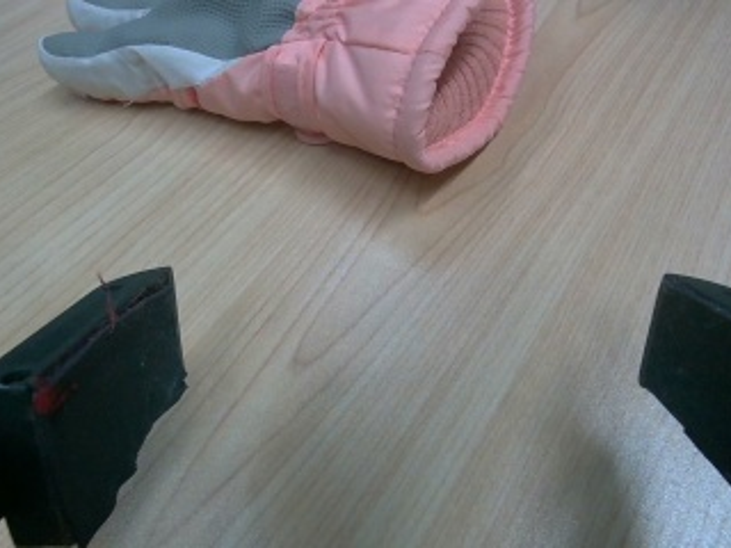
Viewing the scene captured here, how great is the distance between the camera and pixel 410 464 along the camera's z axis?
10.8 centimetres

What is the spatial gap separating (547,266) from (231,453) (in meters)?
0.093

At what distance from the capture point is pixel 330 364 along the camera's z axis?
12.5 cm

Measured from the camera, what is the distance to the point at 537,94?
0.585 feet

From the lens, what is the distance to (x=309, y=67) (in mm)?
149

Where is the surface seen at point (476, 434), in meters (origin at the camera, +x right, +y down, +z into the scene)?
(0.025, 0.036, 0.110)

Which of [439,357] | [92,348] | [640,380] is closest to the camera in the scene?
[92,348]

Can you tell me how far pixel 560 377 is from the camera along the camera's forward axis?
0.378ft

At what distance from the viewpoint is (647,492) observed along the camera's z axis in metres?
0.099

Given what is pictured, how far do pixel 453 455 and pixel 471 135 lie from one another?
97 millimetres

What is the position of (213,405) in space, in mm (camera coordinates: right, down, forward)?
(-37, 32, 122)

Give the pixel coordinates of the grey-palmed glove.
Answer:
[373, 69]

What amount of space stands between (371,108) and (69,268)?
0.106 m

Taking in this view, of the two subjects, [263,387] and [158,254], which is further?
[158,254]

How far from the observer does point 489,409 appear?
11.3cm

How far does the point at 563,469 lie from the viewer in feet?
0.340

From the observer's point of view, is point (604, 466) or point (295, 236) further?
point (295, 236)

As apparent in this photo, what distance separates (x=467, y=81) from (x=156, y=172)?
4.47 inches
